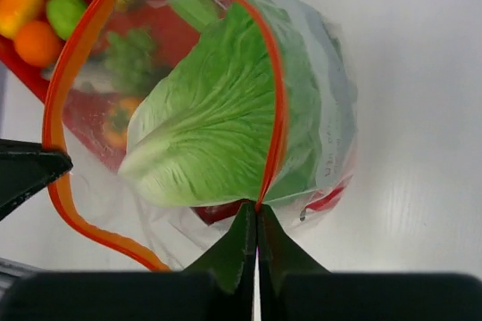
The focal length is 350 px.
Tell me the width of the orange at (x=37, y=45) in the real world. 6.3 cm
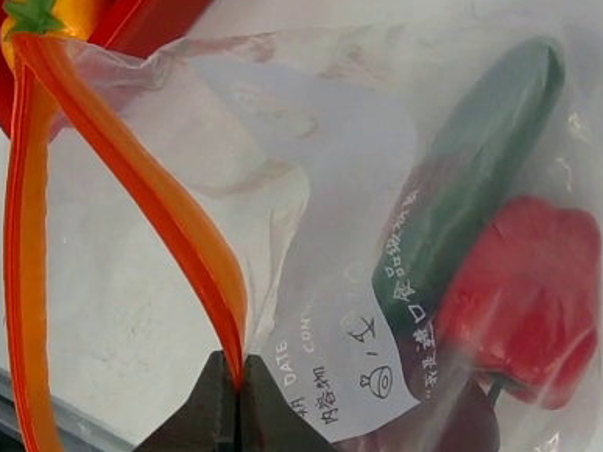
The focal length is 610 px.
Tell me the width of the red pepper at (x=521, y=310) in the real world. 7.5 cm
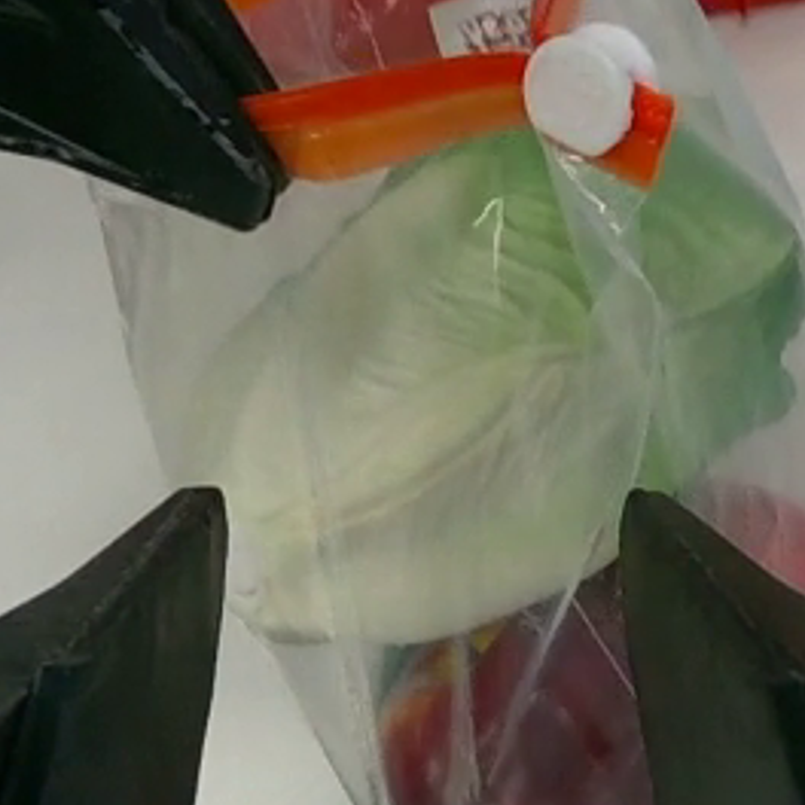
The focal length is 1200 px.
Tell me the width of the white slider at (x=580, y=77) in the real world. 1.5 cm
